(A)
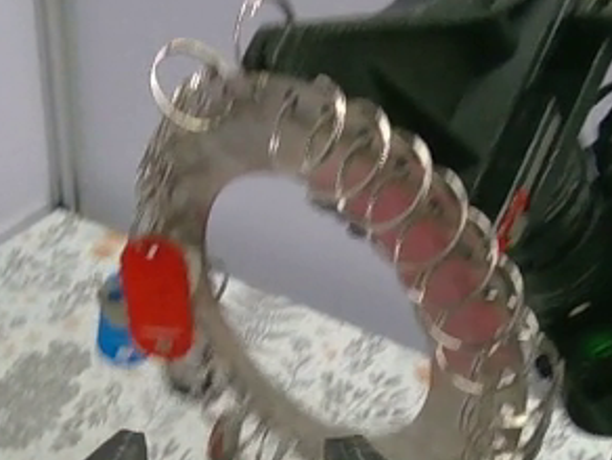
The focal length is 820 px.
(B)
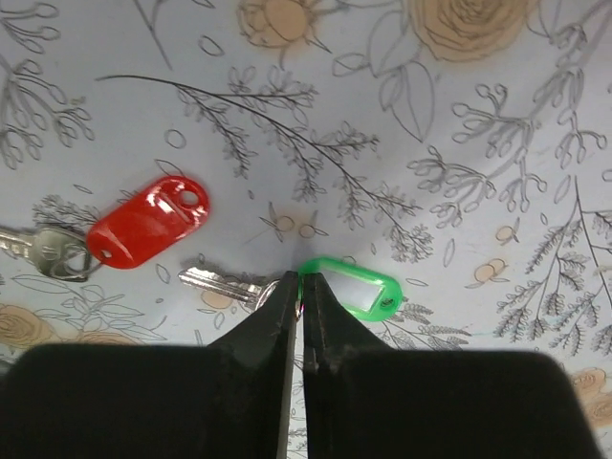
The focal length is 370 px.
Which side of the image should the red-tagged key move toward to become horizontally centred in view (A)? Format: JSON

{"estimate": "right"}

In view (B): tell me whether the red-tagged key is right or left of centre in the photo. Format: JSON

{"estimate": "left"}

